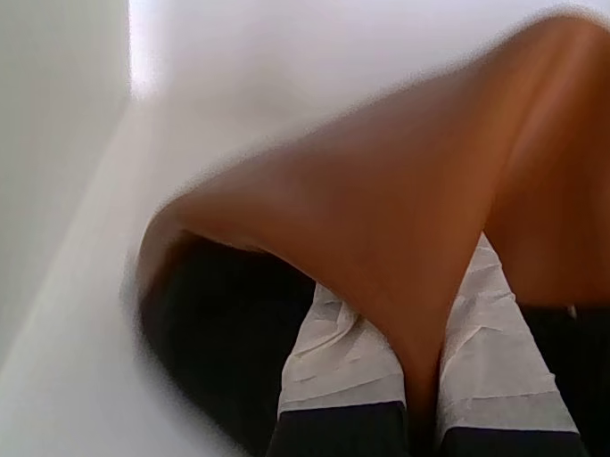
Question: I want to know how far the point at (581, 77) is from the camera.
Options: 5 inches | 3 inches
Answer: 5 inches

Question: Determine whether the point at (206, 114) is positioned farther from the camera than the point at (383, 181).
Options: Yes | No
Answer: Yes

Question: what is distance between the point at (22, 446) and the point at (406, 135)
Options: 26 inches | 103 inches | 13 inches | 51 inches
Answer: 13 inches

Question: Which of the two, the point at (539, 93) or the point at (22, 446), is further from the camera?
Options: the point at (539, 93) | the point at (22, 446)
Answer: the point at (22, 446)

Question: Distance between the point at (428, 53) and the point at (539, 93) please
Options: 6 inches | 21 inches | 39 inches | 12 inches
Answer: 21 inches

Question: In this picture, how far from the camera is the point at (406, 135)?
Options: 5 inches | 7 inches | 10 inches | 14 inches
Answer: 5 inches

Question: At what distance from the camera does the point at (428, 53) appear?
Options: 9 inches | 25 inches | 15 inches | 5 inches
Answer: 25 inches

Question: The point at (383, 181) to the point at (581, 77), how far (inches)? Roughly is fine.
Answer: 2 inches

